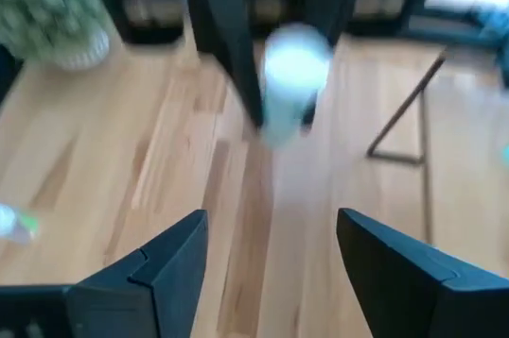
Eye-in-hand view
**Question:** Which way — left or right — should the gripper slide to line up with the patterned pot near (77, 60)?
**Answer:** left

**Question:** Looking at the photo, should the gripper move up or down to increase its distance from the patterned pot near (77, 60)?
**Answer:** down

